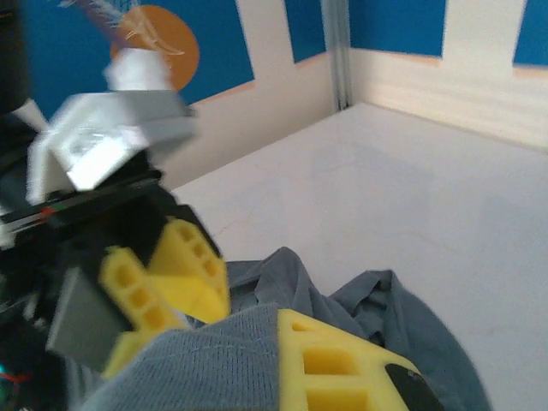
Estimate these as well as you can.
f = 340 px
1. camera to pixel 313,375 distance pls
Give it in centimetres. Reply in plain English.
In this image, the depth of pixel 313,375 is roughly 6.1 centimeters.
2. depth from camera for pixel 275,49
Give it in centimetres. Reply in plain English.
Relative to the camera, pixel 275,49 sits at a depth of 74.5 centimeters.
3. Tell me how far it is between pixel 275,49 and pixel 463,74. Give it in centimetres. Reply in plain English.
From pixel 275,49 to pixel 463,74 it is 38.4 centimeters.
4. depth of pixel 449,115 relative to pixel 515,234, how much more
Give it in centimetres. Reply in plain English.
The depth of pixel 449,115 exceeds that of pixel 515,234 by 23.6 centimeters.
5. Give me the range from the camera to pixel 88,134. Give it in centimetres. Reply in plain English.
Measured from the camera, pixel 88,134 is 13.7 centimeters away.
